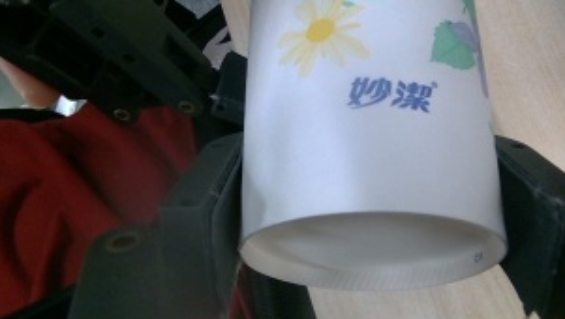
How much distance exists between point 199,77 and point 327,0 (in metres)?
0.064

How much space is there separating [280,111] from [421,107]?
24 mm

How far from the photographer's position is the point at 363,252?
0.079 meters

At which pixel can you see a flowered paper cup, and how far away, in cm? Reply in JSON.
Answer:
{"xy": [365, 100], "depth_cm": 6.2}

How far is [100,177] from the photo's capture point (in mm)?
325

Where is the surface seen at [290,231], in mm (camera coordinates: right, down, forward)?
(2, 12, 70)

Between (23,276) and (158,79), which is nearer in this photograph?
(158,79)

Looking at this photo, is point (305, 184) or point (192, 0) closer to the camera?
point (305, 184)

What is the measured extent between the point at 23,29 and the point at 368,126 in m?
0.103

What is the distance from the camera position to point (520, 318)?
0.484ft

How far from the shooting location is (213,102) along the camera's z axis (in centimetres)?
12.5

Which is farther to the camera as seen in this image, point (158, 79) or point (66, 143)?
point (66, 143)

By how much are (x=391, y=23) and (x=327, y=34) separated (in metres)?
0.011

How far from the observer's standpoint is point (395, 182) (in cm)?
6.0

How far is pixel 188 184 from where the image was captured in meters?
0.071

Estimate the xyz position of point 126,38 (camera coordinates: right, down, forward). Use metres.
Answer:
(-0.041, -0.032, 0.111)

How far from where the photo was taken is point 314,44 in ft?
0.226

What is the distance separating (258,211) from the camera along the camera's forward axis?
71 mm
